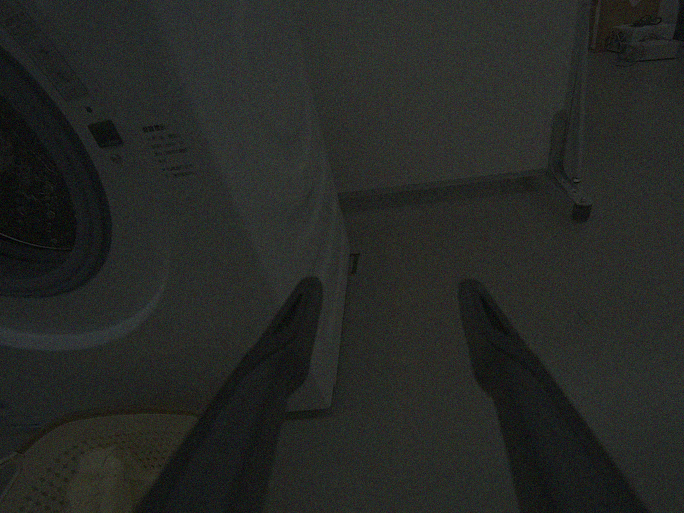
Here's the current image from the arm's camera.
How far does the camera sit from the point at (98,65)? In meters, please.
Approximately 0.287 meters.
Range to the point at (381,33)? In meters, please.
It's 0.807 meters away.
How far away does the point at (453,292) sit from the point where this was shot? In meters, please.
0.747 meters.
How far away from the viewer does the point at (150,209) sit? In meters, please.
Roughly 0.365 meters.
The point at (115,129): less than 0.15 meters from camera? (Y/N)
N.
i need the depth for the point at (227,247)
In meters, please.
Looks like 0.371 meters.
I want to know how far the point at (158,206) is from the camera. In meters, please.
Roughly 0.352 meters from the viewpoint.
